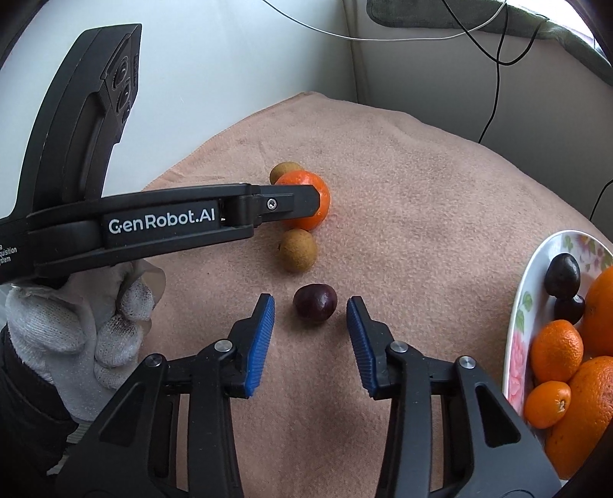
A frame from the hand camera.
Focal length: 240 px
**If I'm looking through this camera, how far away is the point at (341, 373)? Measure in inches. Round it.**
The point at (341, 373) sits about 4in away.

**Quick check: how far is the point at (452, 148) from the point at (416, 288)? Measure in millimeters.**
Just about 157mm.

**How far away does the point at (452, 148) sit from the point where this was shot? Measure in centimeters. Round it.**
19cm or so.

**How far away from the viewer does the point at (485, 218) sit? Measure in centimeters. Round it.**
Its depth is about 14cm.

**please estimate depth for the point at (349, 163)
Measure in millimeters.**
199mm.

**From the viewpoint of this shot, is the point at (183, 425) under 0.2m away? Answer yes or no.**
yes

